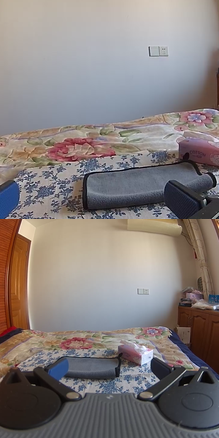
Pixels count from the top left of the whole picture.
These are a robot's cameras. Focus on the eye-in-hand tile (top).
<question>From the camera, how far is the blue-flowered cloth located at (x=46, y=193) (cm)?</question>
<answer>50.3cm.</answer>
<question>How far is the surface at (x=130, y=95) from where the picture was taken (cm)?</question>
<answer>190.2cm.</answer>
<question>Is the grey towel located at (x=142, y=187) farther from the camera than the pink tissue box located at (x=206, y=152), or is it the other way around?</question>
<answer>The pink tissue box.</answer>
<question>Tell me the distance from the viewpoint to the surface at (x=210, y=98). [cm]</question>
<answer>200.0cm.</answer>
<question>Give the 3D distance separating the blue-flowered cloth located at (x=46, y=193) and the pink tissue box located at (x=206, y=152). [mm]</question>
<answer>449mm.</answer>
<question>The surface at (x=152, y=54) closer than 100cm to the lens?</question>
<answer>No.</answer>
